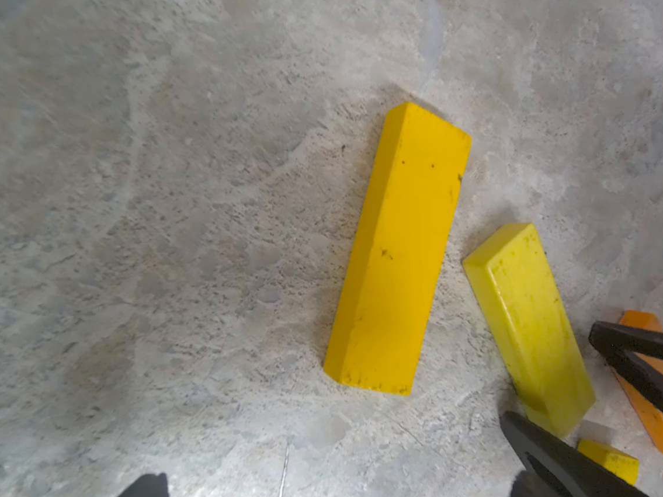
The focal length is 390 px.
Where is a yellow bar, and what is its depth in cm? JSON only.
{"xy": [628, 461], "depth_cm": 18.9}
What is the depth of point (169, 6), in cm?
10.8
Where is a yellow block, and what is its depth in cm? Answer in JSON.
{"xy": [425, 149], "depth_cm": 12.9}
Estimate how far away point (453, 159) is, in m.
0.13
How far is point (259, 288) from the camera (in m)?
0.12
